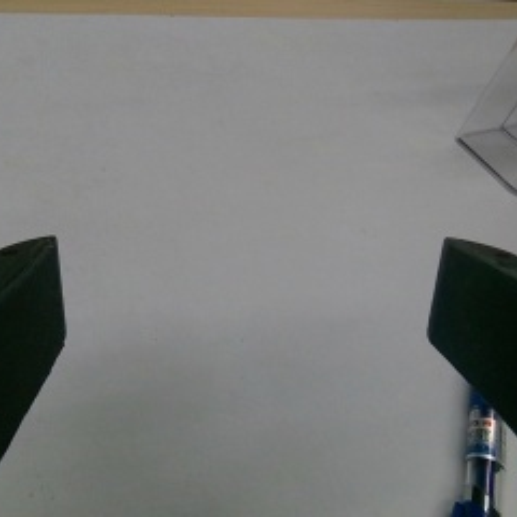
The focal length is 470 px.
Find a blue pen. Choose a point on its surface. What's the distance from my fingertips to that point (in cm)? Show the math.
Where the fingertips would meet: at (259, 267), depth ≈ 11.2 cm
Blue pen: at (485, 457), depth ≈ 15.7 cm
Forward = object depth - fingertip depth = 15.7 - 11.2 = 4.5 cm
Right of the fingertips ≈ 8.1 cm
Down from the fingertips ≈ 6.5 cm
Distance = √(forward² + right² + down²) = √(4.5² + 8.1² + 6.5²) = 11.3 cm
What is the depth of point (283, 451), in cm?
15.9
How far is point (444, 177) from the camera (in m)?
0.270
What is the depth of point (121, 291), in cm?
19.0
